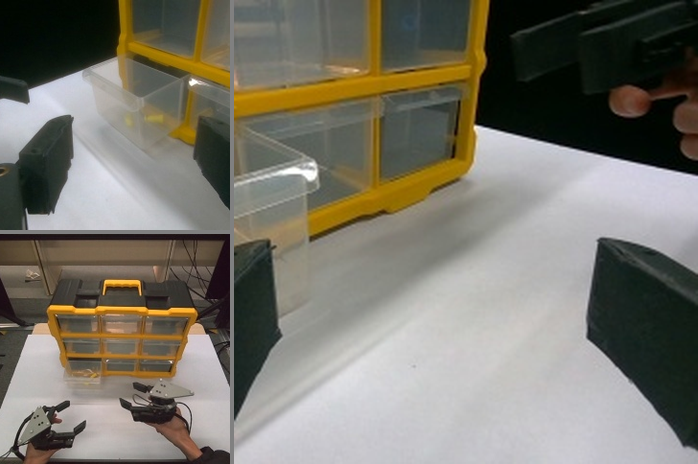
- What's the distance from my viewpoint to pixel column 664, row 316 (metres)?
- 0.071 metres
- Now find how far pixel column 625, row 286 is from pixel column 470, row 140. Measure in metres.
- 0.383 metres
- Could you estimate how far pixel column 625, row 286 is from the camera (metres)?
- 0.078 metres
